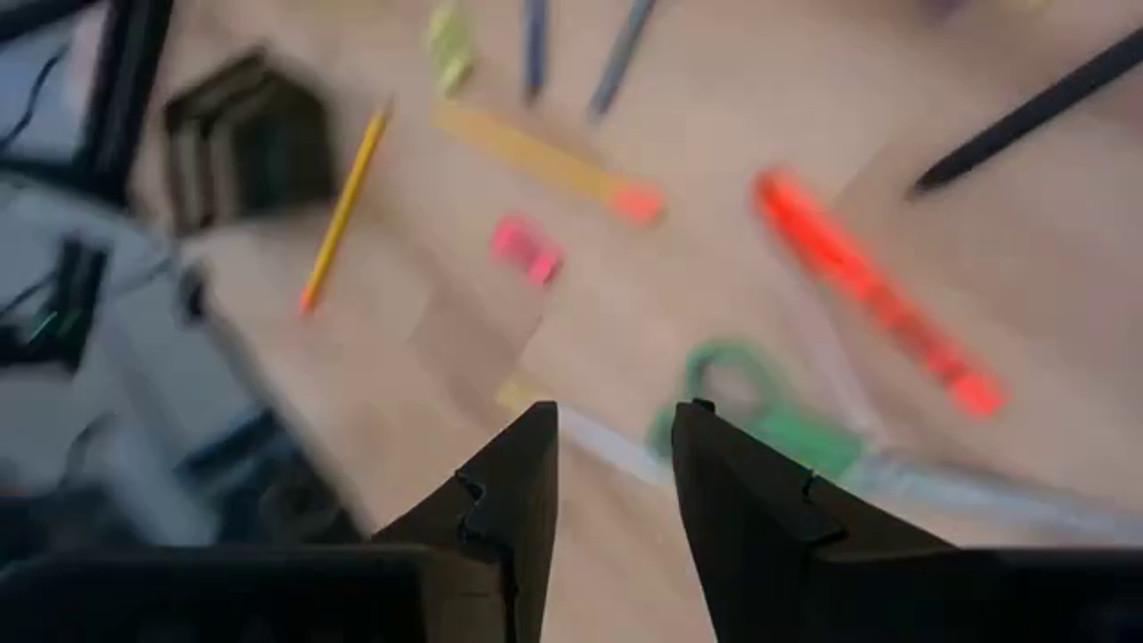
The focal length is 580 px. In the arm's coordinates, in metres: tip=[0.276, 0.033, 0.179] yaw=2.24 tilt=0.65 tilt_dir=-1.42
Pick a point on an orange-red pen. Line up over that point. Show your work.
Orange-red pen: at (865, 284)
Where the gripper would land: (815, 346)
Offset right in the image ≈ 0.020 m
Offset up in the image ≈ 0.029 m
Image right, in the arm's axes = (cos(yaw), sin(yaw)) = (cos(2.24), sin(2.24)) = (-0.620, 0.784)
Image up, in the arm's axes = (-sin(yaw), cos(yaw)) = (-0.784, -0.620)
Move = offset right · image right + offset up · image up = 0.020 · (-0.620, 0.784) + 0.029 · (-0.784, -0.620) = (-0.035, -0.002) m
New position = tip + move = (0.276, 0.033) + (-0.035, -0.002) = (0.241, 0.031) m
Length of the move = √((-0.035)² + (-0.002)²) = 0.035 m
Already lined up (within 0.02 m)? 0.035 ≥ 0.02, so no
